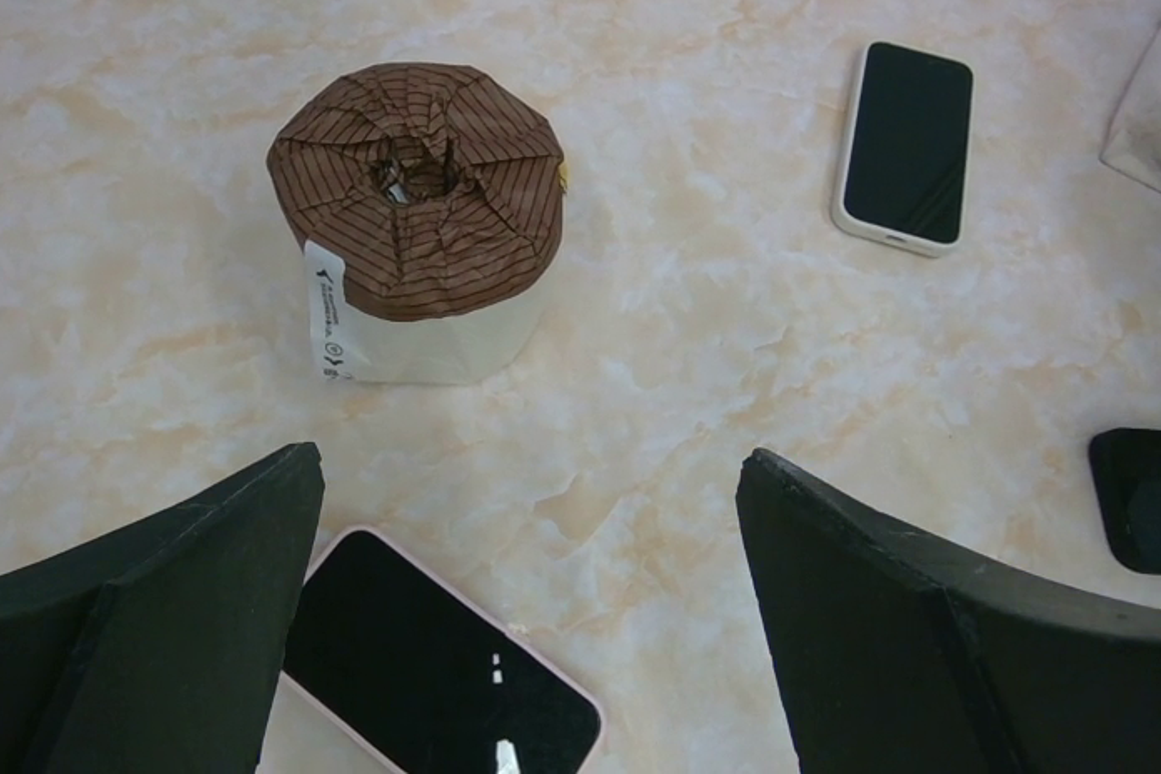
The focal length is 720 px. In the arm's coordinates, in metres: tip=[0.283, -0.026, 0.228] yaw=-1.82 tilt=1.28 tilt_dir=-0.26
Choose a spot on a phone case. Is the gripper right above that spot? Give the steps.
Phone case: pixel (492, 623)
Spot straight below the gripper: (504, 592)
Offset right in the picture ≈ -0.006 m
Offset up in the picture ≈ -0.015 m
Picture right, in the arm's axes = (cos(yaw), sin(yaw)) = (cos(-1.82), sin(-1.82)) = (-0.247, -0.969)
Picture up, in the arm's axes = (-sin(yaw), cos(yaw)) = (0.969, -0.247)
Move = offset right × picture right + offset up × picture up = -0.006 × (-0.247, -0.969) + (-0.015) × (0.969, -0.247) = (-0.013, 0.010) m
Target = tip + move = (0.283, -0.026) + (-0.013, 0.010) = (0.270, -0.016) m
Length of the move = √((-0.013)² + 0.010²) = 0.016 m
Lined up (within 0.02 m)? 0.016 < 0.02, so yes
